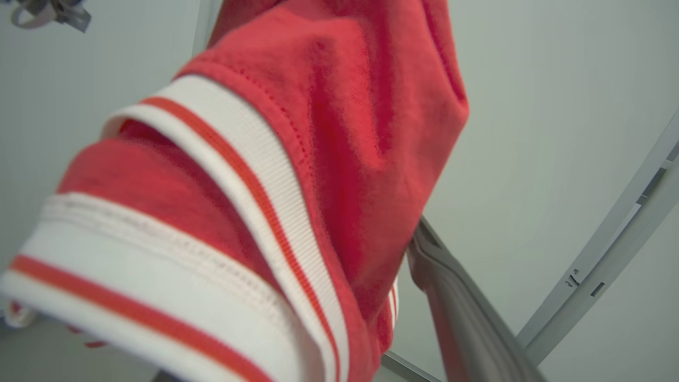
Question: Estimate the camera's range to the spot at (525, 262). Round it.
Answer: 52 centimetres

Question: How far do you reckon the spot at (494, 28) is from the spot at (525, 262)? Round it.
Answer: 45 centimetres

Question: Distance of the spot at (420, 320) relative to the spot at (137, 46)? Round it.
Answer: 82 centimetres

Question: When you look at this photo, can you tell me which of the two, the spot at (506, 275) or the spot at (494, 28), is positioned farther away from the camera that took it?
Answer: the spot at (506, 275)

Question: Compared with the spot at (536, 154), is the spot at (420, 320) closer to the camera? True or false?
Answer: false

